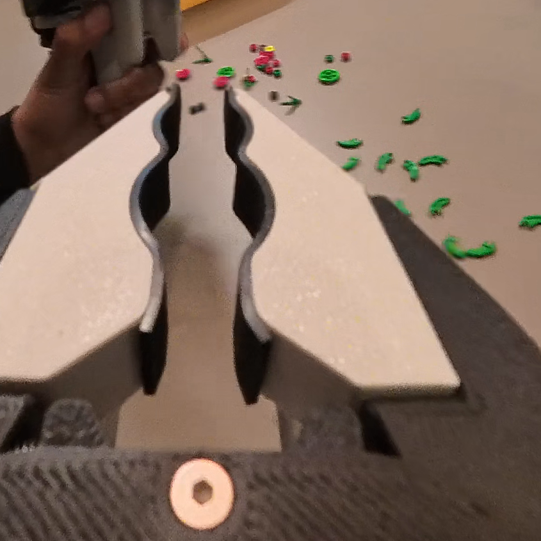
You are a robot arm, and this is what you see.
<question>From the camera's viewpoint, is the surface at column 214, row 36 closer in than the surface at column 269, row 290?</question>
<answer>no</answer>
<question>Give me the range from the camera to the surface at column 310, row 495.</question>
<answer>approx. 5.8 cm</answer>
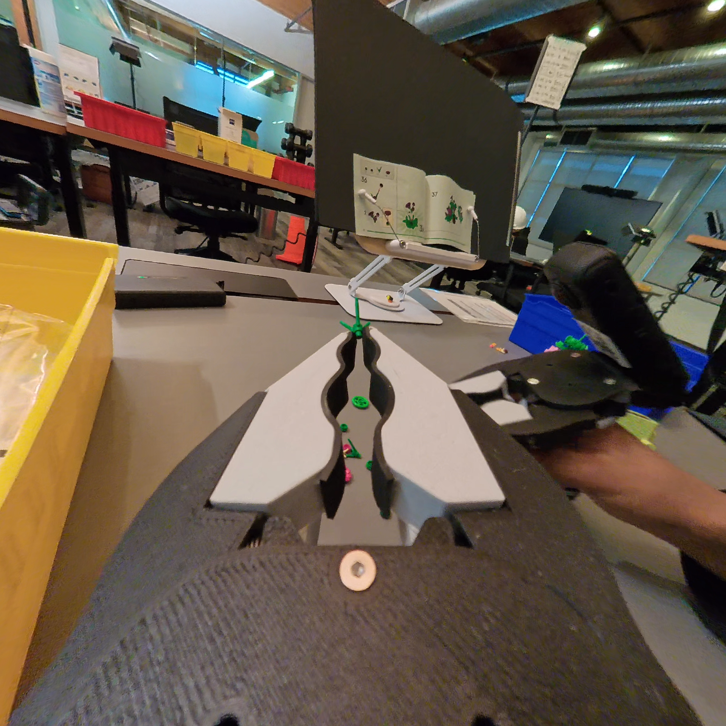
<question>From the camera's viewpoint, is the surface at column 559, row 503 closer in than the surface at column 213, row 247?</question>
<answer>yes</answer>
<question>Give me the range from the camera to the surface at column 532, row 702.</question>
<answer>approx. 3.8 cm</answer>
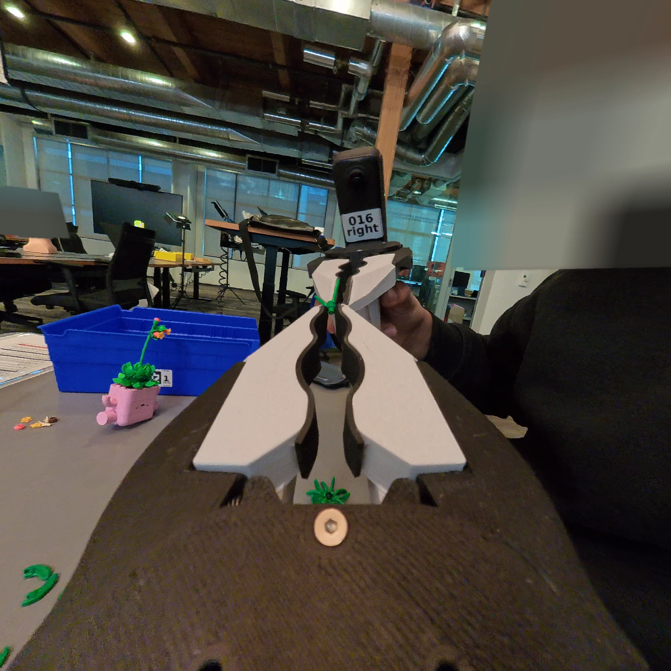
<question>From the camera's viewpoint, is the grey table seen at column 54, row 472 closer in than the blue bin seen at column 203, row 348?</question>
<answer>yes</answer>
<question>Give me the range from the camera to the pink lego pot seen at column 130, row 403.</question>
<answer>approx. 35.1 cm</answer>
